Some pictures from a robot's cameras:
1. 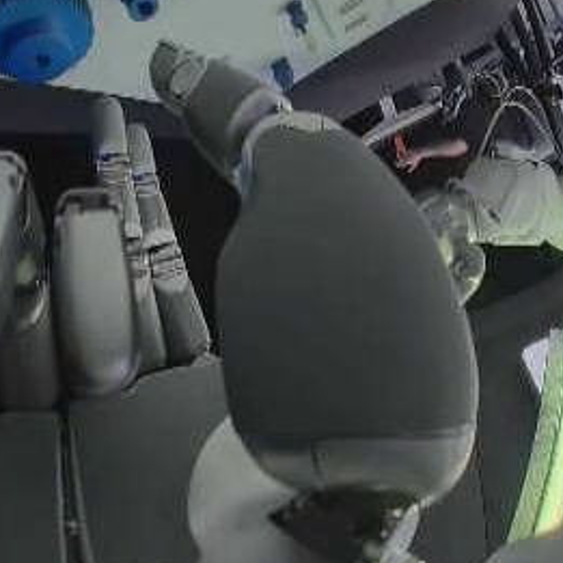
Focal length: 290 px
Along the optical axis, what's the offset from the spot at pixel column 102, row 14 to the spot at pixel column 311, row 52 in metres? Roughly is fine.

In this image, the spot at pixel column 311, row 52 is behind the spot at pixel column 102, row 14 by roughly 0.17 m.

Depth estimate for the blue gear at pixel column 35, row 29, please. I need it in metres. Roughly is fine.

Seen from the camera, the blue gear at pixel column 35, row 29 lies at a depth of 0.08 m.

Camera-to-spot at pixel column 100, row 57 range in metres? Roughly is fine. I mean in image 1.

The spot at pixel column 100, row 57 appears at a camera distance of 0.14 m.

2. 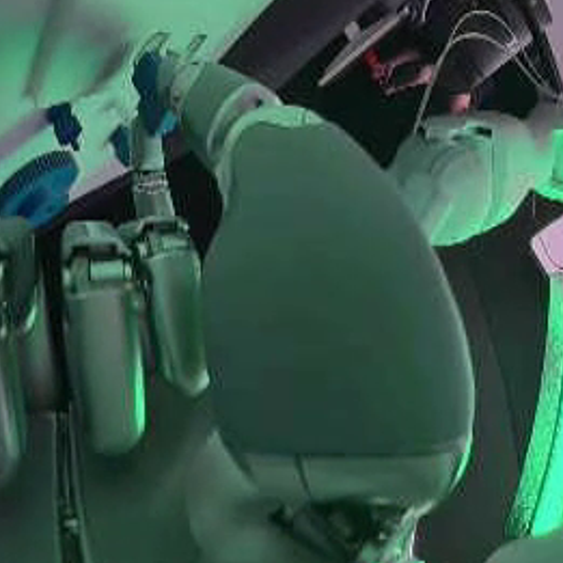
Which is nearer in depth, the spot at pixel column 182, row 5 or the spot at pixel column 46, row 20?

Between the spot at pixel column 182, row 5 and the spot at pixel column 46, row 20, the one that comes first in depth is the spot at pixel column 46, row 20.

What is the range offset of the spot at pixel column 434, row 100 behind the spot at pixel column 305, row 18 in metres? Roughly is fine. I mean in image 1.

Seen from the camera, the spot at pixel column 434, row 100 lies further off than the spot at pixel column 305, row 18 by about 1.14 m.

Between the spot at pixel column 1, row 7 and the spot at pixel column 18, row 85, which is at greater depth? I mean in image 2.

Of the spot at pixel column 1, row 7 and the spot at pixel column 18, row 85, the one with the larger depth is the spot at pixel column 18, row 85.

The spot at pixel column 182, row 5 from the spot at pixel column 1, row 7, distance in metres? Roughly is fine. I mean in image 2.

The spot at pixel column 1, row 7 lies at a distance from the spot at pixel column 182, row 5 of about 0.08 m.

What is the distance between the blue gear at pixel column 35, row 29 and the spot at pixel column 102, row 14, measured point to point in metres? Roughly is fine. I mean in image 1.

Going straight from the blue gear at pixel column 35, row 29 to the spot at pixel column 102, row 14 covers 0.04 m.

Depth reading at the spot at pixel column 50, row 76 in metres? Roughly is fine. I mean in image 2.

Measured from the camera, the spot at pixel column 50, row 76 is 0.07 m away.

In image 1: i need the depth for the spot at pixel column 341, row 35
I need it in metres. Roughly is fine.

As far as I can tell, the spot at pixel column 341, row 35 is 0.25 m from the camera.

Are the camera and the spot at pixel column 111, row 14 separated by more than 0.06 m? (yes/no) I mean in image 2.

yes

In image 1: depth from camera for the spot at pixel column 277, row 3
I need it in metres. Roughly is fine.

The spot at pixel column 277, row 3 lies at roughly 0.17 m from the camera.

